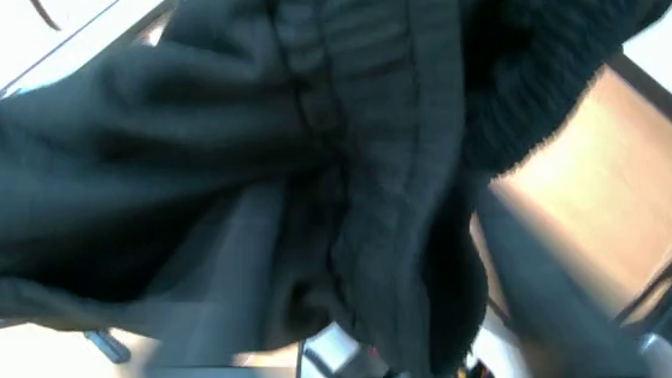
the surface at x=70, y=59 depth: 1.18 m
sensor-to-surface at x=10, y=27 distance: 1.05 m
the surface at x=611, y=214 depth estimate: 1.31 m
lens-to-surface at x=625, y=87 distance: 1.40 m
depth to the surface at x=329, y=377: 0.88 m
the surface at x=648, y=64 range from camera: 1.31 m
